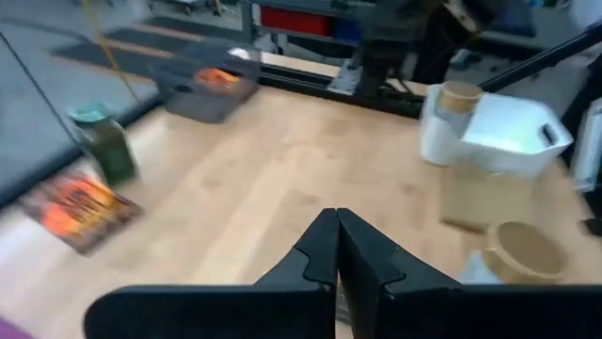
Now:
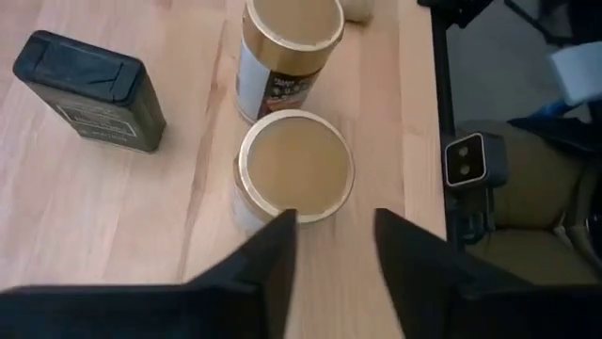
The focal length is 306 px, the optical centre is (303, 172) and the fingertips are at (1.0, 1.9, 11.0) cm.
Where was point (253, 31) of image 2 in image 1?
[497, 261]
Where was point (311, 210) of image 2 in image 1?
out of view
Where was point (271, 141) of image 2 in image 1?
out of view
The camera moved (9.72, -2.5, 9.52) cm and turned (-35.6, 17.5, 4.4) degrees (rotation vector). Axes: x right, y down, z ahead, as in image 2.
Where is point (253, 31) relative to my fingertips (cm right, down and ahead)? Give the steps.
In image 1: (497, 261)
Lens distortion: small
With the camera's turn undone = (497, 261) rotated by (35.6, -17.5, -4.4) degrees = (384, 53)
Shift in x = 384 - 253 = 131 px
Pixels from centre = 384 - 303 = 81 px
Depth = (focal length · move right - pixels from centre · move ahead) / shift = (306 · 9.72 - 81 · 9.52) / 131 = (2974.32 - 771.12) / 131 = 2203.2 / 131 = 16.8 cm
Right of the camera = (x - centre x) · depth / focal length = (253 - 303) · 16.8 / 306 = -2.7 cm
Down from the camera = (y - centre y) · depth / focal length = (31 - 172) · 16.8 / 306 = -7.7 cm
Offset = (right, down, depth) - fingertips = (-2.7, -7.7, 16.8) - (1.0, 1.9, 11.0) = (-3.7, -9.6, 5.8) cm
Between the fingers? no
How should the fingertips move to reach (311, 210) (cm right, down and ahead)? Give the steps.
In image 1: out of view, so can't triangulate
Depth by eye ≈ 14.5 cm
Right of the camera = (x - centre x) · depth / focal length = (311 - 303) · 14.5 / 306 = 0.4 cm
Down from the camera = (y - centre y) · depth / focal length = (210 - 172) · 14.5 / 306 = 1.8 cm
Offset = (right, down, depth) - fingertips = (0.4, 1.8, 14.5) - (1.0, 1.9, 11.0) = (-0.6, -0.1, 3.5) cm
Between the fingers? no
